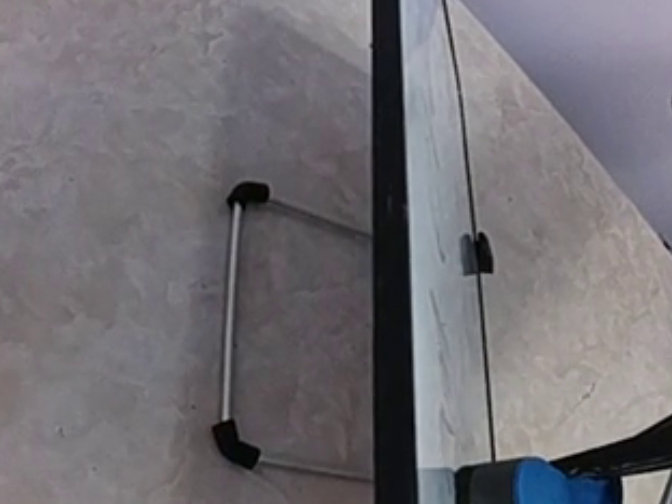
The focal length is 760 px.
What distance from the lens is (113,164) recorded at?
1.235 ft

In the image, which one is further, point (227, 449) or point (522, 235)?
point (522, 235)

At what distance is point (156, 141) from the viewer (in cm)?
40.1

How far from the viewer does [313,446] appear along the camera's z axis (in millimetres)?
361

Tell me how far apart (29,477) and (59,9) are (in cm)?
26.3

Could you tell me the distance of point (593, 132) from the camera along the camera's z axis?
29.14 inches

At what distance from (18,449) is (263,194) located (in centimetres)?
19.7

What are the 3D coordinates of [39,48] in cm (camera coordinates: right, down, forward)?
(-16.3, -11.0, 38.5)

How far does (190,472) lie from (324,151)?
22.5 centimetres

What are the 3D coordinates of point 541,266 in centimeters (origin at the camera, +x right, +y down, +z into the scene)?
(15.0, 1.0, 54.2)

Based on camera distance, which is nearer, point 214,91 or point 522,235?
point 214,91

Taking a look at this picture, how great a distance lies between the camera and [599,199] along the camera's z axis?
2.118 ft

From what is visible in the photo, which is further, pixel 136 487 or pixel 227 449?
pixel 227 449

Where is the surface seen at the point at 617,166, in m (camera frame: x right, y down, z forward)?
(0.288, -0.088, 0.743)

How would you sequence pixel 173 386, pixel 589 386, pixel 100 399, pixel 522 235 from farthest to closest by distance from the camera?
pixel 522 235 > pixel 589 386 > pixel 173 386 > pixel 100 399

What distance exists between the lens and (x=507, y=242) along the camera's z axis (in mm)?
531

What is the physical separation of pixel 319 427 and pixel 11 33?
0.871 feet

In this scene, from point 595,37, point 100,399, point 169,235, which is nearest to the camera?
point 100,399

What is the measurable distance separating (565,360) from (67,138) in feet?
1.143

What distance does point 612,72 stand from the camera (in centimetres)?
70.2

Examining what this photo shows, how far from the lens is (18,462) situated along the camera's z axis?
0.916ft

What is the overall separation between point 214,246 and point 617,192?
1.421ft

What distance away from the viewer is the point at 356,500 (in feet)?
1.173
